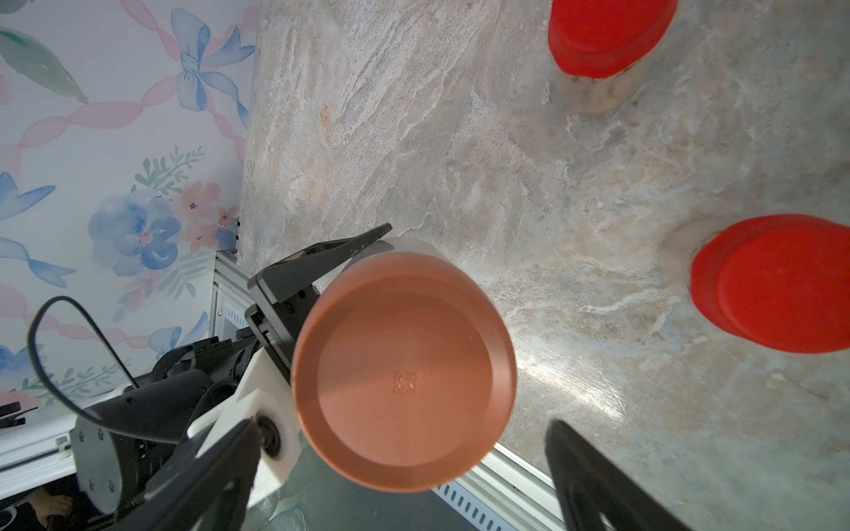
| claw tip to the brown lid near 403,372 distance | 1.8 centimetres |
